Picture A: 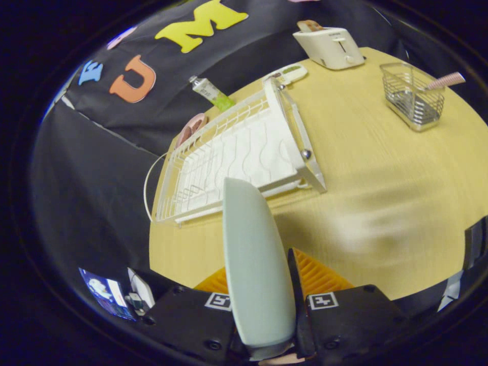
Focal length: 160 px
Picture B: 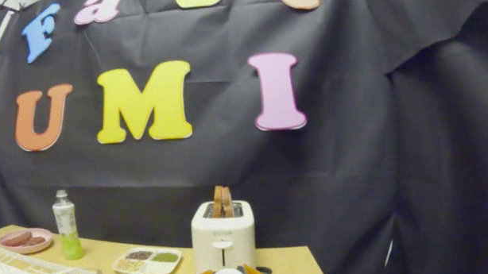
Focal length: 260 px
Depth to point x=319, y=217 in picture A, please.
0.186 m
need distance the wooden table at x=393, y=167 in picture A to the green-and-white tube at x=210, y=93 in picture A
0.553 m
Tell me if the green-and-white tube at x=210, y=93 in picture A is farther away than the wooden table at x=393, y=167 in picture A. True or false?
true
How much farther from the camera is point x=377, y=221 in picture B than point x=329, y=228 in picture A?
0.556 m
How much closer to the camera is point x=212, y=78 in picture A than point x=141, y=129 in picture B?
0.191 m
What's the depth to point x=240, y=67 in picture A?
0.552 m
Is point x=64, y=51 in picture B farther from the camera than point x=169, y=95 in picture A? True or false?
true
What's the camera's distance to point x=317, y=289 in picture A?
0.069 m
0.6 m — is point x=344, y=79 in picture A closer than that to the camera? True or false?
true
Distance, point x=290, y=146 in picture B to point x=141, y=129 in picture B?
0.484 m
